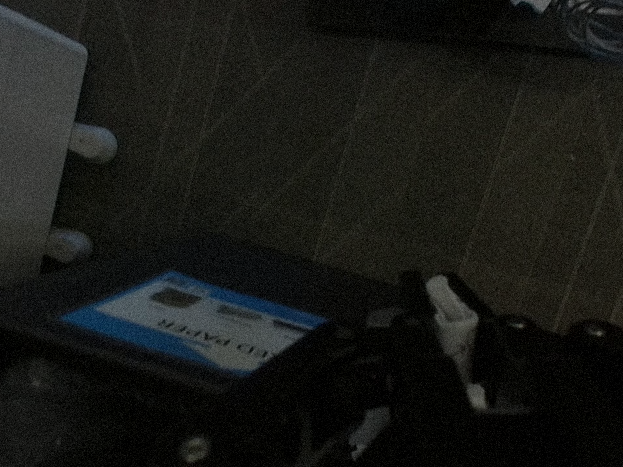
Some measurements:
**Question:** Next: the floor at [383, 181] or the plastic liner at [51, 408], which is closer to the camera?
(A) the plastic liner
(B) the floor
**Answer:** A

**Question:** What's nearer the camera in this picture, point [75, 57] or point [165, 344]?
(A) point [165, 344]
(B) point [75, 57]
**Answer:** A

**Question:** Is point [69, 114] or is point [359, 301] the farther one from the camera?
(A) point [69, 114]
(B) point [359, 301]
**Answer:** A

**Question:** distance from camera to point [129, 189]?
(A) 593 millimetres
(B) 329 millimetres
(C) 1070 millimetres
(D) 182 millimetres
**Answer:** C

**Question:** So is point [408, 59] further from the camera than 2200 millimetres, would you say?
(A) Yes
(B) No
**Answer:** B

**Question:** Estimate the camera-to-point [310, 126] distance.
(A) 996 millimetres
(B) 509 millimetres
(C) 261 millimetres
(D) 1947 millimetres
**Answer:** A

